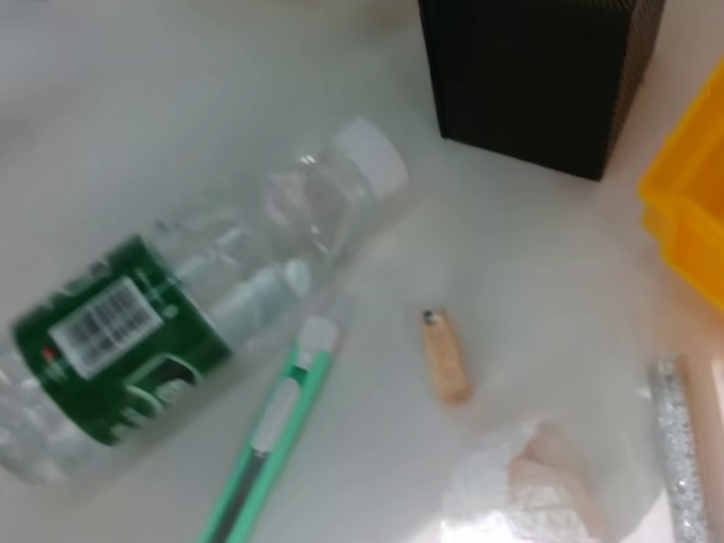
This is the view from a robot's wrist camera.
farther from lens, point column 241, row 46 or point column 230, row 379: point column 241, row 46
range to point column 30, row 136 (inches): 16
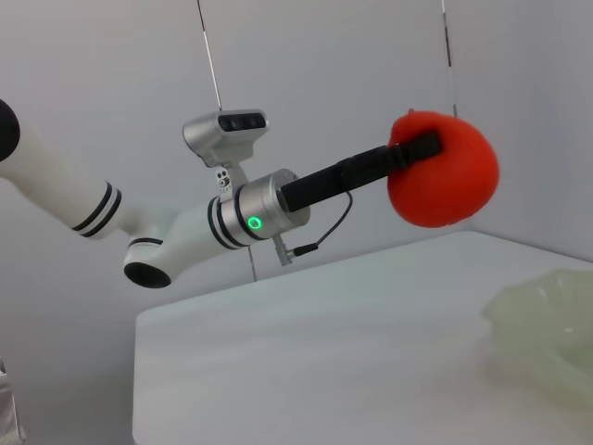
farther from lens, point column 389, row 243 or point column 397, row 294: point column 389, row 243
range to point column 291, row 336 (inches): 27
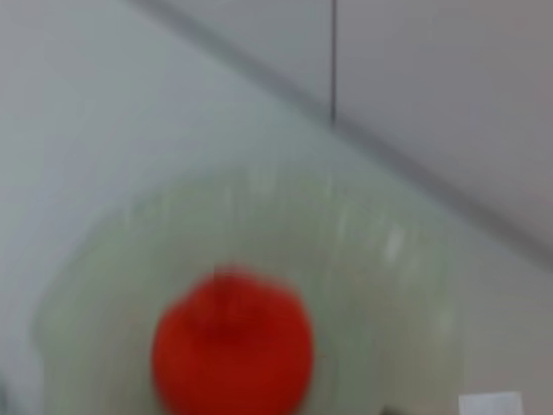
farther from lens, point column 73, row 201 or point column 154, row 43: point column 154, row 43
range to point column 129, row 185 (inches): 23
